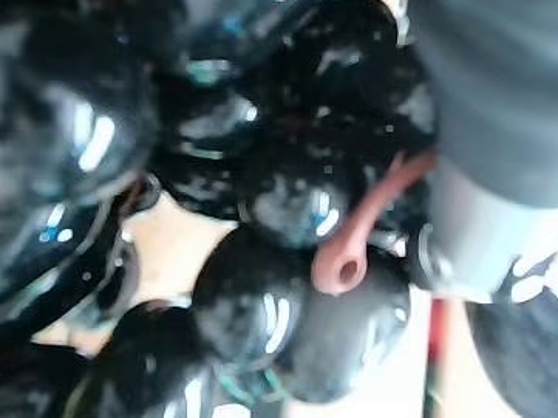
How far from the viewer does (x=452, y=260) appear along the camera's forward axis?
81mm

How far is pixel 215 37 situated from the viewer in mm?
68

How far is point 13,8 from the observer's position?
6.8 centimetres

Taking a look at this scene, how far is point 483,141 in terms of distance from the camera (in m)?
0.06

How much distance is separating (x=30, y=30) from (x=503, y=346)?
0.10 metres

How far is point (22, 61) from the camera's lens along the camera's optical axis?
0.06 m

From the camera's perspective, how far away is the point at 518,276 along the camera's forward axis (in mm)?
80

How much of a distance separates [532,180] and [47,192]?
6.5 centimetres

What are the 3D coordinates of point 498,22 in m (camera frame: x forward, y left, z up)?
(0.049, -0.024, 0.020)

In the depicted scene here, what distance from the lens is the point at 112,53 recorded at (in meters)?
0.07

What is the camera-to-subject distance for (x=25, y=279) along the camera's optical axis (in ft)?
0.28

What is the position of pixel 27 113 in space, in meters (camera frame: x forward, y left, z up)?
(0.064, 0.032, 0.012)

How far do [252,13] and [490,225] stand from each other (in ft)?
0.15

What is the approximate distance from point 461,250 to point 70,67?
0.06m
